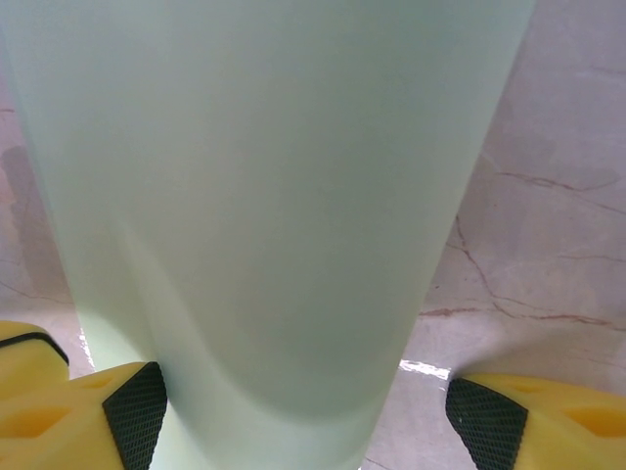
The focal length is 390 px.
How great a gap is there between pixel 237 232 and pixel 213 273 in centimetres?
1.3

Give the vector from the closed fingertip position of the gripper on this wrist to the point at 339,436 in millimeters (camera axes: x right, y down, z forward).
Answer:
(7, 20, 13)

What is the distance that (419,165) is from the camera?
0.06 m

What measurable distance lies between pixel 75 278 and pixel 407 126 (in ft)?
0.30

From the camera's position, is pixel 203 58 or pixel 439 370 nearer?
pixel 203 58

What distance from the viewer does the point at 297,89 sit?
0.201 ft

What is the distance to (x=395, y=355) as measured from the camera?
3.43 inches

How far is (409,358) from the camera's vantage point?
8.7cm

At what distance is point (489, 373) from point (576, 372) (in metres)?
0.02

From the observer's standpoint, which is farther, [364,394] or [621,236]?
[364,394]

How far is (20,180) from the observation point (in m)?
0.09

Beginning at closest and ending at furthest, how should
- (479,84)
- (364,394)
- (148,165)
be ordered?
(479,84) → (148,165) → (364,394)

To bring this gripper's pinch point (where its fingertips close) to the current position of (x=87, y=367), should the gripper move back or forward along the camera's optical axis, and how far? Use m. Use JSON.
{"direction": "forward", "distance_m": 0.030}

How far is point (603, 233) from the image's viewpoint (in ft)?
0.20

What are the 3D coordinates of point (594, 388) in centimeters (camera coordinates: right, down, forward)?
(5.9, 3.1, 7.9)

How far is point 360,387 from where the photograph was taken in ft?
0.31

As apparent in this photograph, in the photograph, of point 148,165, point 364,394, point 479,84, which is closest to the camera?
point 479,84

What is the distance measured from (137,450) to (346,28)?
0.300 feet

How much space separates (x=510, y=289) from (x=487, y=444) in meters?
0.04

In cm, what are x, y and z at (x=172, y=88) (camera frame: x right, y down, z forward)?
(-2.4, -2.6, 6.6)

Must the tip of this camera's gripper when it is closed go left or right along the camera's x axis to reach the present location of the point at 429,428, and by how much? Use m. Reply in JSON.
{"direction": "right", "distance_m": 0.030}

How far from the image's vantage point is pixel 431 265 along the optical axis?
7.3 cm

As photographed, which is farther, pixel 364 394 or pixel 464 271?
pixel 364 394

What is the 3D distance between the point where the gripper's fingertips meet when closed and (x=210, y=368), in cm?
2.8

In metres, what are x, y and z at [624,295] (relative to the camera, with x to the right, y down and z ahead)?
(0.056, 0.010, 0.067)

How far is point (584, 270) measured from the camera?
0.07m

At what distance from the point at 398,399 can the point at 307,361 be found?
0.03 m
